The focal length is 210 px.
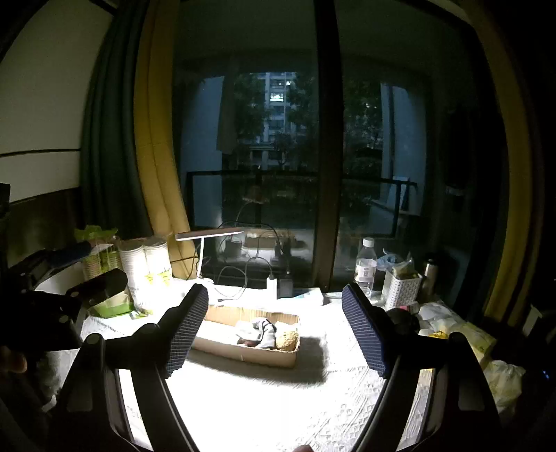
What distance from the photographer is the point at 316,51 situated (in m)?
0.598

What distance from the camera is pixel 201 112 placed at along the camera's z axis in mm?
668

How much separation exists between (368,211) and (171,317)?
2.398 feet

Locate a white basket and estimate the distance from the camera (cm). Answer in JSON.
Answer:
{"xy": [401, 290], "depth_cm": 54.4}

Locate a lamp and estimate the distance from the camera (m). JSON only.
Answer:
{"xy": [209, 234], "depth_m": 0.444}

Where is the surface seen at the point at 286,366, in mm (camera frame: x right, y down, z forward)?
(24, 299, 389)

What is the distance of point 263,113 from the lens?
669 millimetres

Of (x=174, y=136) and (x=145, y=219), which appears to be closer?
(x=145, y=219)

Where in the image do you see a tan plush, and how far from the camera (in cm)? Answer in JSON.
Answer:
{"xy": [287, 340], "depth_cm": 41.0}

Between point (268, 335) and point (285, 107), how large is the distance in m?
0.697

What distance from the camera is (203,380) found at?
0.340 metres

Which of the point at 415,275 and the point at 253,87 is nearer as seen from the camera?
the point at 415,275

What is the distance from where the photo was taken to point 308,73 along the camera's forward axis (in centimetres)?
62.6

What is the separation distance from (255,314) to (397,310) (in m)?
0.389

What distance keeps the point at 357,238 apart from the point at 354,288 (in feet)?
2.172

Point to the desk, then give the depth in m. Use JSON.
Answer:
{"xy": [264, 410], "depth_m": 0.284}

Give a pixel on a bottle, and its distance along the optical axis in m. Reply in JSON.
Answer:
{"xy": [365, 266], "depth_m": 0.560}

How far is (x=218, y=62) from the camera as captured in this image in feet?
2.023

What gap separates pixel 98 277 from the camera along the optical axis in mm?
113

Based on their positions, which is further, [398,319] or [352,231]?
[352,231]

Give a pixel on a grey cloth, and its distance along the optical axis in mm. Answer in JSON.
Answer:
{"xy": [261, 330], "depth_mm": 440}

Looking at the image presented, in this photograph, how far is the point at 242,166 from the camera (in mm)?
715

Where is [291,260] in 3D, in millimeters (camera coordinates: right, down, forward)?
(57, 118, 751)
